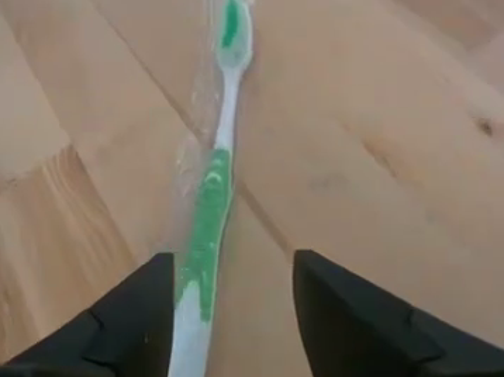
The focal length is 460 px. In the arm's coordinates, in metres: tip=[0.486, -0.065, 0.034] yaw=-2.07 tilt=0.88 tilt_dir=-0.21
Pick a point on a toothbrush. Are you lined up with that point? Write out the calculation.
Toothbrush: at (196, 276)
Spot straight below the gripper: (271, 301)
Error right in the picture ≈ -0.024 m
Error up in the picture ≈ 0.010 m
Picture right, in the arm's axes = (cos(yaw), sin(yaw)) = (cos(-2.07), sin(-2.07)) = (-0.479, -0.878)
Picture up, in the arm's axes = (-sin(yaw), cos(yaw)) = (0.878, -0.479)
Move = error right × picture right + error up × picture up = -0.024 × (-0.479, -0.878) + 0.010 × (0.878, -0.479) = (0.020, 0.016) m
Goal = tip + move = (0.486, -0.065) + (0.020, 0.016) = (0.506, -0.049) m
Distance to move = √(0.020² + 0.016²) = 0.026 m
Lined up (within 0.02 m)? 0.026 ≥ 0.02, so no
